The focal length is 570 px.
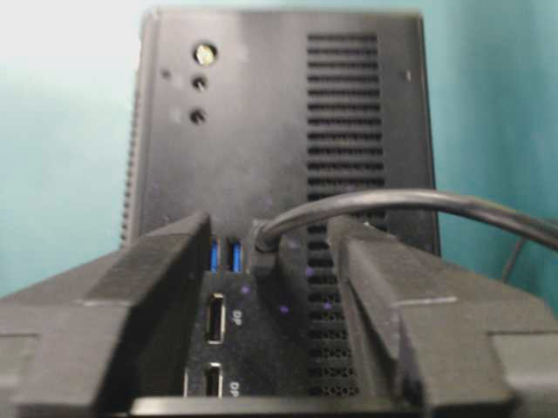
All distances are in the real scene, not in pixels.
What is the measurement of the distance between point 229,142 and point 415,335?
143 mm

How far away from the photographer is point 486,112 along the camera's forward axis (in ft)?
1.388

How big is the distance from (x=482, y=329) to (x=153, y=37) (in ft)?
0.613

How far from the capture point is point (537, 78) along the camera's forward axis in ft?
1.416

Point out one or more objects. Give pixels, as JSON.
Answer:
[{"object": "USB", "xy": [266, 245]}]

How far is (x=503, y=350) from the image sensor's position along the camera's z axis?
7.8 centimetres

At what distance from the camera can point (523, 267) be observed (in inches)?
15.43

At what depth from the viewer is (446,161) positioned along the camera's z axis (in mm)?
412

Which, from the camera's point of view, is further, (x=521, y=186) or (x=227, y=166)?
(x=521, y=186)

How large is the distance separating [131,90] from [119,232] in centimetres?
11.1

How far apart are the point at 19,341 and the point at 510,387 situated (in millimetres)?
66

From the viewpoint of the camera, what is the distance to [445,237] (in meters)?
0.397

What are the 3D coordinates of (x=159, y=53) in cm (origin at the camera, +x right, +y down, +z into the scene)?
(-4.6, -6.5, 22.4)

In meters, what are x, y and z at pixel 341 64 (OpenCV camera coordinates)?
(0.026, -0.061, 0.225)

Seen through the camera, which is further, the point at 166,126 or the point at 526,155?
the point at 526,155

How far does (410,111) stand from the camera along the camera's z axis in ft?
0.713

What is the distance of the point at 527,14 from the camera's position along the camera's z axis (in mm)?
448
